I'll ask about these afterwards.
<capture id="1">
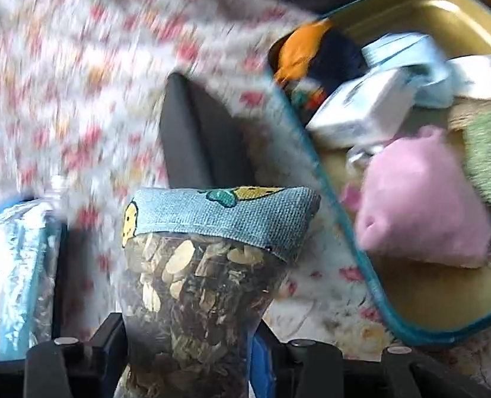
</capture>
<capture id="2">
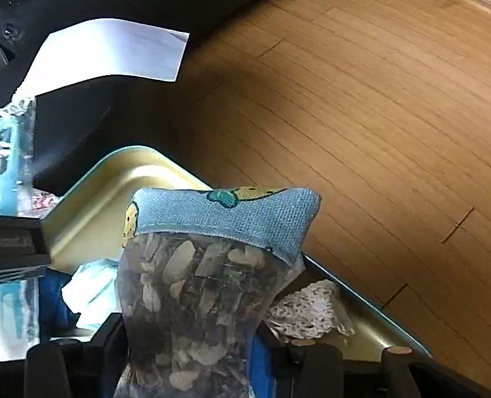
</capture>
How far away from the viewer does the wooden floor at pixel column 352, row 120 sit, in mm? I'd estimate 785 mm.
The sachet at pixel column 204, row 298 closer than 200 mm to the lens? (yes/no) Yes
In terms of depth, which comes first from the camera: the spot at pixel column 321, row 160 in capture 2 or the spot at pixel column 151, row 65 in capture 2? The spot at pixel column 151, row 65 in capture 2.
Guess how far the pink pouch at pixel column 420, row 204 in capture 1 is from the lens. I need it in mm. Estimated at 219 mm.
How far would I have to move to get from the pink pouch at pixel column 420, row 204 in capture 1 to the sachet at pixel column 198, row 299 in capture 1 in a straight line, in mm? About 143 mm, straight-line.
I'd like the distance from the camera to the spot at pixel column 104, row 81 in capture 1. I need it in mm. It's roughly 463 mm from the lens.
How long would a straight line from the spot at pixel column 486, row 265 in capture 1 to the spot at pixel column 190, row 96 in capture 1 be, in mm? Best guess: 220 mm.
